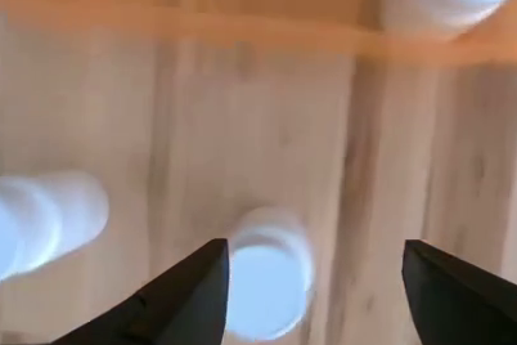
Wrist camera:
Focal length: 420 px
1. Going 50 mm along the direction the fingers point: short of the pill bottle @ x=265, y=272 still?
No
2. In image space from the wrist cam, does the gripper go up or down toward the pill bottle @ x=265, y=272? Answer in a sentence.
In this camera frame, the fingers aim at the pill bottle @ x=265, y=272 once they move down.
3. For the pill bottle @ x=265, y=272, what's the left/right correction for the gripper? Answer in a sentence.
The left-right offset of the pill bottle @ x=265, y=272 with respect to the end effector is 17 mm to the left.
